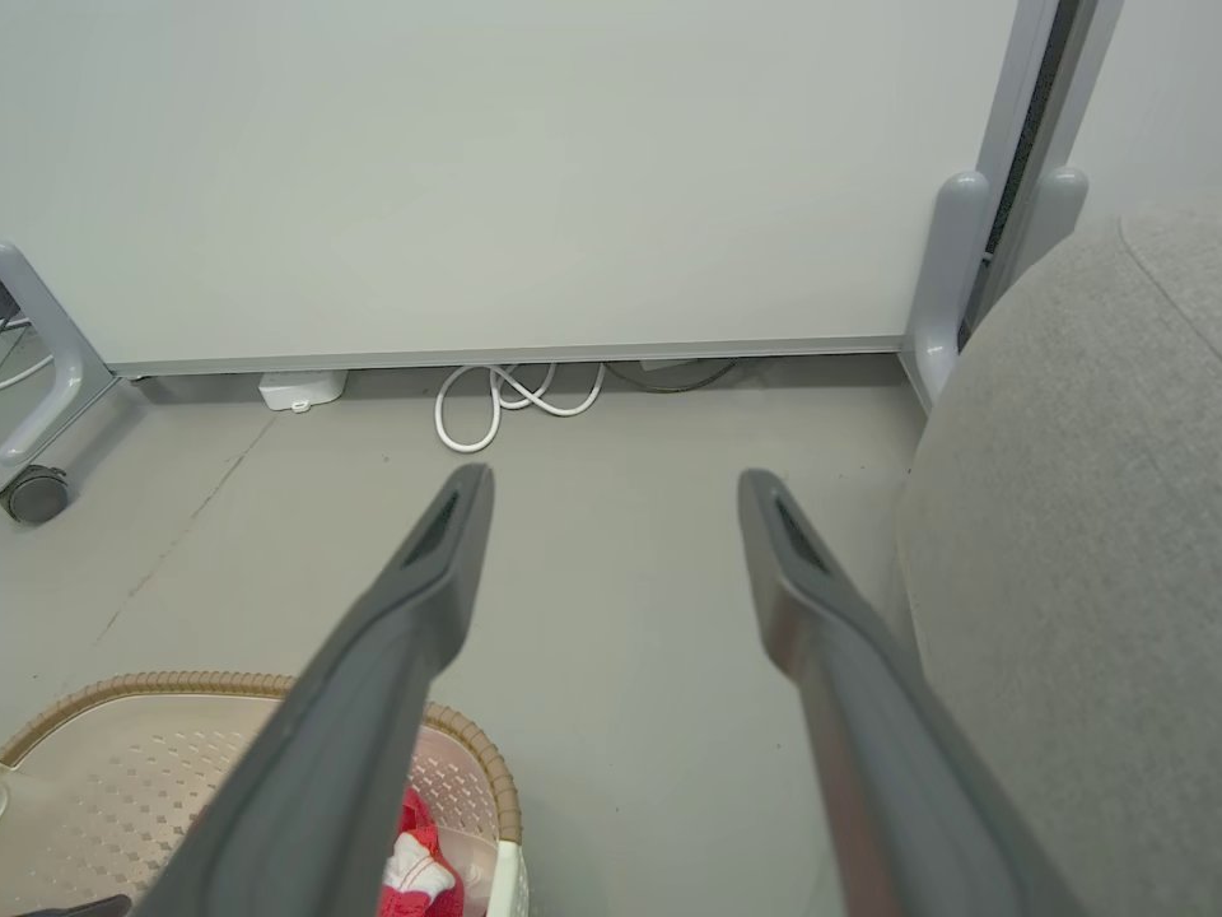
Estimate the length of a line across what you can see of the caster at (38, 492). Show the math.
True size: about 6.8 cm
Endpoints: (13, 518), (61, 470)
Apparent size = sqrt((61 - 13)^2 + (518 - 470)^2) = 68 px
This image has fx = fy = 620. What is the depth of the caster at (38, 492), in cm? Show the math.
Depth = focal length * true size / apparent size = 620 * 6.8 / 68 = 62.0 cm
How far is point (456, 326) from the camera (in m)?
0.668
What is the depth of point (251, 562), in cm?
60.4
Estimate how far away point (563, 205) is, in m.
0.565
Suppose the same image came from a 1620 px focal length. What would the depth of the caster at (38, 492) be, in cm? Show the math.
Depth = focal length * true size / apparent size = 1620 * 6.8 / 68 = 162.0 cm
